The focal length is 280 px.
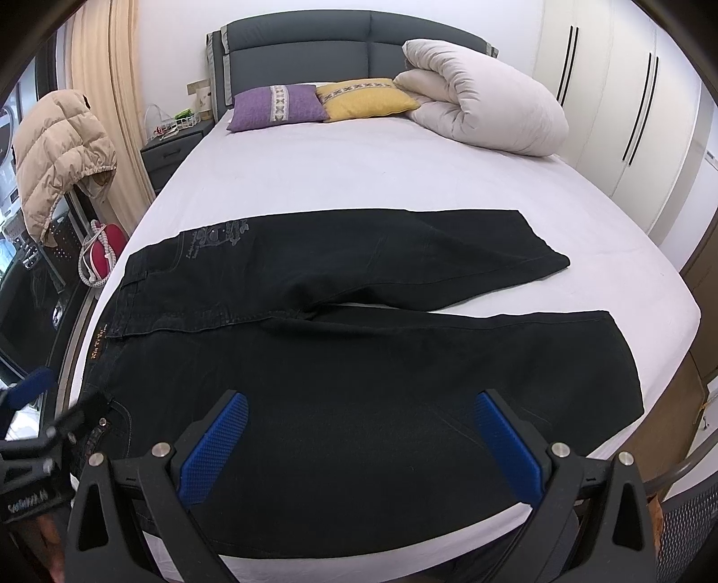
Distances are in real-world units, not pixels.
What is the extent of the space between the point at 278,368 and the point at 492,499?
231mm

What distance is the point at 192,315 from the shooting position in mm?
276

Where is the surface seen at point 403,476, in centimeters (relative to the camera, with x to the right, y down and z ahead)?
(3.6, 13.6, 19.0)

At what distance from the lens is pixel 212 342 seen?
0.256 meters

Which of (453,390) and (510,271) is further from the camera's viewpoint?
(510,271)

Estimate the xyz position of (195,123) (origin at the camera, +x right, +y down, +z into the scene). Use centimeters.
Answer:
(-109.7, -124.6, 128.2)

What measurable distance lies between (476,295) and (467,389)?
14.5 centimetres

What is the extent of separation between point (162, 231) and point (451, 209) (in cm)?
57.3

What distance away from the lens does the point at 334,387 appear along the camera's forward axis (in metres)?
0.240

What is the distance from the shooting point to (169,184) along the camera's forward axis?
22.55 inches

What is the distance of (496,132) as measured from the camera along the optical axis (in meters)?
0.761

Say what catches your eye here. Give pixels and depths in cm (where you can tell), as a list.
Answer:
- beige puffer jacket (59, 148)
- pale grey printed design (220, 236): 36.7 cm
- bed (382, 179): 55.9 cm
- purple cushion (278, 107): 89.0 cm
- yellow cushion (366, 98): 94.8 cm
- rolled white duvet (485, 112): 70.6 cm

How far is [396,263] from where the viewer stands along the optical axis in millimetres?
352

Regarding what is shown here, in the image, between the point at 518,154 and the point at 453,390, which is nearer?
the point at 453,390

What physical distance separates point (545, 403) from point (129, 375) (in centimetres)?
44.8

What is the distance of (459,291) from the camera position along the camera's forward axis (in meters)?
0.339

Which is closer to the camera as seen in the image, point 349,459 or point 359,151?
point 349,459

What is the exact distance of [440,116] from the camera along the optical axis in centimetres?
84.6
